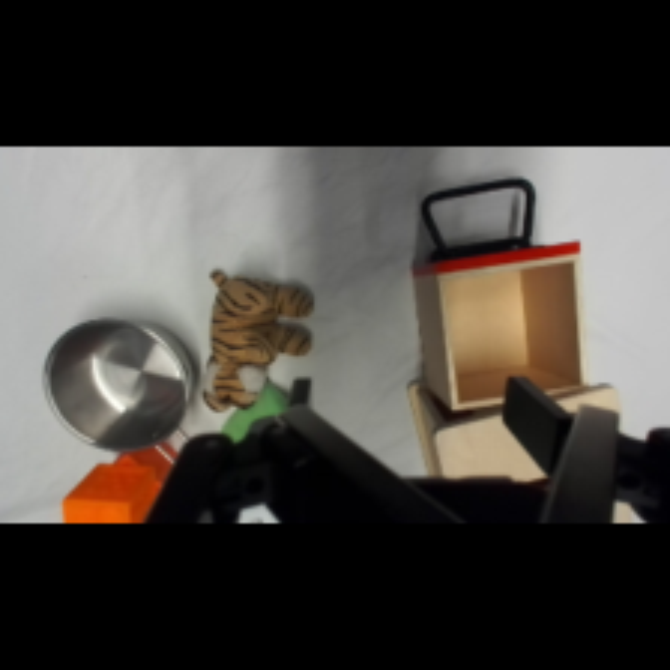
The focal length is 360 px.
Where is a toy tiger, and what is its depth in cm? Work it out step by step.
Pixel: (252, 339)
Opposite edges: (210, 340), (309, 345)
Apparent size = √((309 - 210)² + (345 - 340)²) = 99 px
Physical size ≈ 9.5 cm
Distance = focal length · physical size / apparent size = 360 · 9.5 / 99 = 34.5 cm
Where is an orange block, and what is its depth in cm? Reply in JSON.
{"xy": [127, 489], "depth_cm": 33.1}
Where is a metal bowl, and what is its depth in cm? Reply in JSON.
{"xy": [118, 381], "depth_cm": 39.3}
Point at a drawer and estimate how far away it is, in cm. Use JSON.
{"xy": [506, 330], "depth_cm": 38.2}
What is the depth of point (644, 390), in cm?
41.2
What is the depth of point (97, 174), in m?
0.344
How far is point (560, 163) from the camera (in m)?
0.357
